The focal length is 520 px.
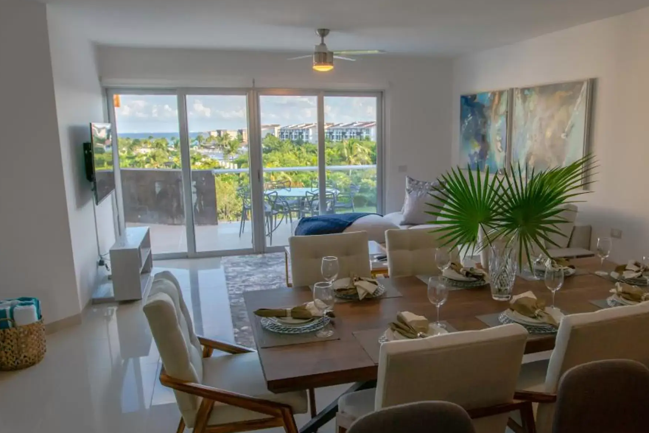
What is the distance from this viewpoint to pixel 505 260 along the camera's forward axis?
2548mm

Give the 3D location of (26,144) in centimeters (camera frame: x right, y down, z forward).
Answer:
(-212, -51, 396)

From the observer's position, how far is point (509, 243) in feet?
8.94

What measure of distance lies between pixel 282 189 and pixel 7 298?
11.1 ft

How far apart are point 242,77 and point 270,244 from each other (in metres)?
2.10

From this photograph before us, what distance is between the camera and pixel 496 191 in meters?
2.82

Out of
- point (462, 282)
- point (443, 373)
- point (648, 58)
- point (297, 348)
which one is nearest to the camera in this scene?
point (443, 373)

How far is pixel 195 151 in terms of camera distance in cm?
643

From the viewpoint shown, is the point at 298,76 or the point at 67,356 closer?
the point at 67,356

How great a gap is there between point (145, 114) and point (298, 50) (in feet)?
6.38

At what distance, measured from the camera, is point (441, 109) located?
6.91 metres

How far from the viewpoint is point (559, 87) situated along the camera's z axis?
15.2 feet

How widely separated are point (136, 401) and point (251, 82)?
417 centimetres

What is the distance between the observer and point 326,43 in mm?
5355

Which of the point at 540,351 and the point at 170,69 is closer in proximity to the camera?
the point at 540,351

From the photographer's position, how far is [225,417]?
2.17 metres

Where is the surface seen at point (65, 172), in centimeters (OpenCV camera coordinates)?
(-196, -33, 419)

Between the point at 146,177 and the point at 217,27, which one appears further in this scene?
the point at 146,177

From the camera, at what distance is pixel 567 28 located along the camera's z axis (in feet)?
14.9

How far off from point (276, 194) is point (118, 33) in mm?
2513

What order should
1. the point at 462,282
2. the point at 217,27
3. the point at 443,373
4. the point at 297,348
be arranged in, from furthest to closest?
the point at 217,27 > the point at 462,282 > the point at 297,348 > the point at 443,373

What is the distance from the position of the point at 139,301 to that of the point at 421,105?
13.8 ft

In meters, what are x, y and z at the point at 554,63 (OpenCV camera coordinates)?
(2.22, -1.47, 4.78)
